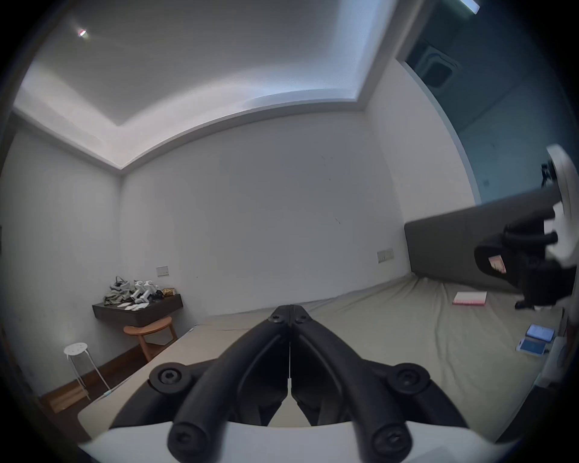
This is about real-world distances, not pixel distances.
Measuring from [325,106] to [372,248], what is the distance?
4.935 ft

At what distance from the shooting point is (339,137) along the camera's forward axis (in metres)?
1.51

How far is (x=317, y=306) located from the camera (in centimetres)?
124.6

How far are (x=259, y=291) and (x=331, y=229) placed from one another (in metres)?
0.82

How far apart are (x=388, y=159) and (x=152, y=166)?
2621 mm

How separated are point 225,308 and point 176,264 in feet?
2.11

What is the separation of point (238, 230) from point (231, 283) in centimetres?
47.4

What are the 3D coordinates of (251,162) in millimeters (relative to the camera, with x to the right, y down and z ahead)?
(-353, -648, 1493)

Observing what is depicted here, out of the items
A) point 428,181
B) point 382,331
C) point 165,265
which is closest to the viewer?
point 382,331

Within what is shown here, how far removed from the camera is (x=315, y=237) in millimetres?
1432

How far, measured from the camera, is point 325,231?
4.710 feet

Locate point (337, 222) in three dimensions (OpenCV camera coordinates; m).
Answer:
(0.415, -0.089, 1.441)

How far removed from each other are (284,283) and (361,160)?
1357 mm

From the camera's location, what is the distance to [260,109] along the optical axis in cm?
139.0

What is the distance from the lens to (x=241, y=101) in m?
1.42

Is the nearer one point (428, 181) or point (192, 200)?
point (428, 181)

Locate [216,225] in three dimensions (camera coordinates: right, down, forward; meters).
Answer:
(-0.662, -0.058, 1.452)

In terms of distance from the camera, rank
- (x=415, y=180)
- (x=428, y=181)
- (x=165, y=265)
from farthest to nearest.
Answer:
(x=165, y=265) > (x=415, y=180) > (x=428, y=181)

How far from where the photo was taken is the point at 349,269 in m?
1.40

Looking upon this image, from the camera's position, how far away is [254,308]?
4.556 ft

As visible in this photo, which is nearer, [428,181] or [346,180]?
[428,181]

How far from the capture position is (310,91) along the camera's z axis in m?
1.42
